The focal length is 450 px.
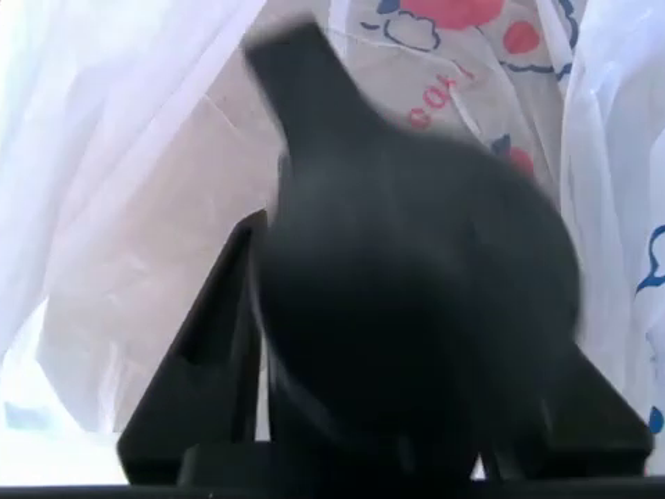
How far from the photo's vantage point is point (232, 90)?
19.7 centimetres

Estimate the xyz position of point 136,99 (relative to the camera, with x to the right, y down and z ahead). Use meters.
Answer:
(-0.086, -0.066, 0.191)

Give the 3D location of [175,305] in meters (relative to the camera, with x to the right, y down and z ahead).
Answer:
(-0.061, 0.022, 0.170)

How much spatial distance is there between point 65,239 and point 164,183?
0.151 feet

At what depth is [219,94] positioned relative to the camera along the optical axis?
0.196 metres

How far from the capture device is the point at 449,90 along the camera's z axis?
0.191 meters

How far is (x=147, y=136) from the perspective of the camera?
190mm

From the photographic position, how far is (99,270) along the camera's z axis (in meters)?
0.176

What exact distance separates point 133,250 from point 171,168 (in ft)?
0.126

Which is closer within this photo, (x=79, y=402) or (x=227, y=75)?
(x=79, y=402)

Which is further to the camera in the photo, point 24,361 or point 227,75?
point 227,75

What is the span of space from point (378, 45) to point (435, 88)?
0.107 ft

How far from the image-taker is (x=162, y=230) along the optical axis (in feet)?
0.593

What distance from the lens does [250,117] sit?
19.5 cm

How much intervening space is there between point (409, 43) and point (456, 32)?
0.020 meters

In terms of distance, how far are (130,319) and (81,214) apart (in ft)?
0.169

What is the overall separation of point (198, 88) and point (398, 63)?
0.291 feet

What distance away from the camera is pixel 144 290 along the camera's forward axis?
173 millimetres

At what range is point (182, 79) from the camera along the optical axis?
196 mm

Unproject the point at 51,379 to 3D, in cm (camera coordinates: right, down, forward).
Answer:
(-10.5, 4.8, 16.1)
